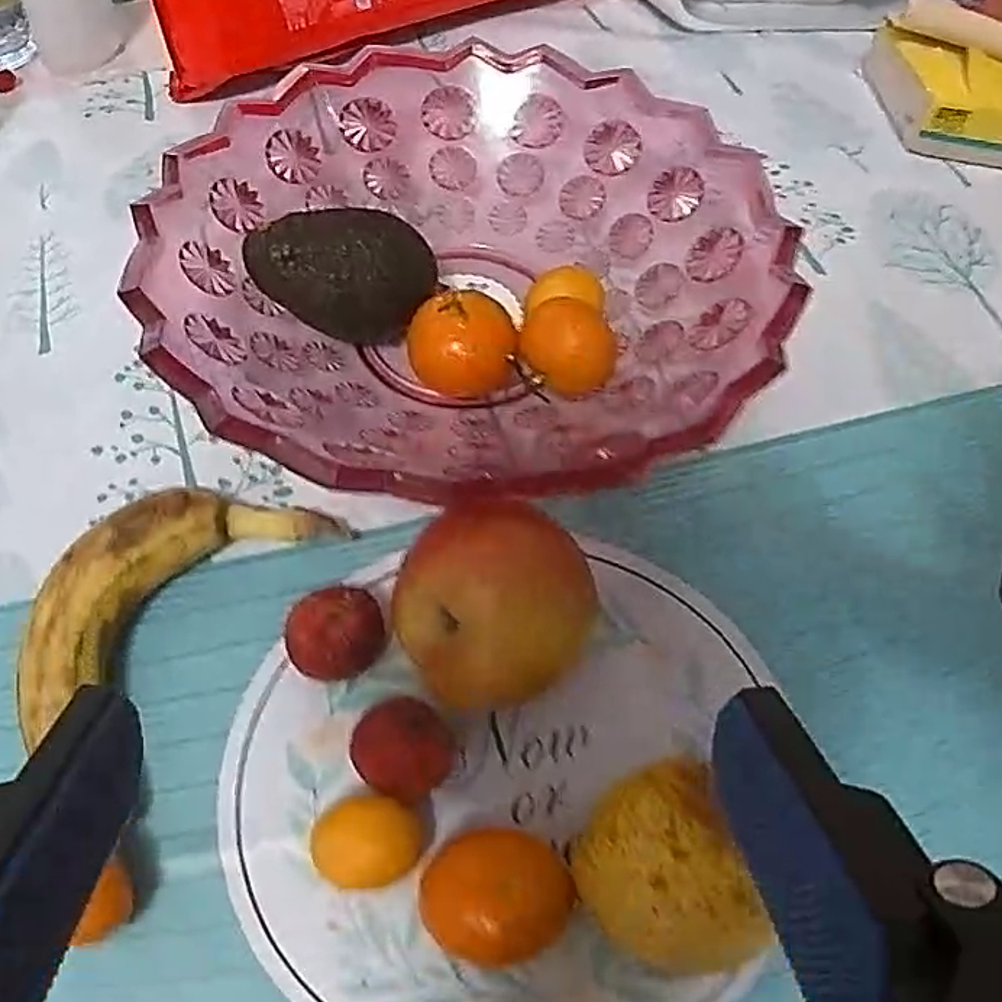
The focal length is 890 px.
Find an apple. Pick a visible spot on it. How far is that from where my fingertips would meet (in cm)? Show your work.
Where the fingertips would meet: pixel (414, 699), depth ≈ 13.1 cm
Apple: pixel (495, 603), depth ≈ 26.5 cm
Ahead = object depth − fingertip depth = 26.5 − 13.1 = 13.4 cm
Right of the fingertips ≈ 2.4 cm
Down from the fingertips ≈ 0.6 cm
Straight-line distance = √(ahead² + right² + down²) = √(13.4² + 2.4² + 0.6²) = 13.6 cm
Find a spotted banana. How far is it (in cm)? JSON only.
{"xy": [104, 588], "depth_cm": 30.1}
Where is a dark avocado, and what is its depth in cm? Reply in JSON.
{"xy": [339, 270], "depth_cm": 34.9}
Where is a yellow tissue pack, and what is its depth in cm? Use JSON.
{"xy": [981, 103], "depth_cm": 44.1}
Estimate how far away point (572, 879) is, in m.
0.243
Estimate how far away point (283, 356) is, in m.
0.364
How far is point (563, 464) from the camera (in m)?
0.283
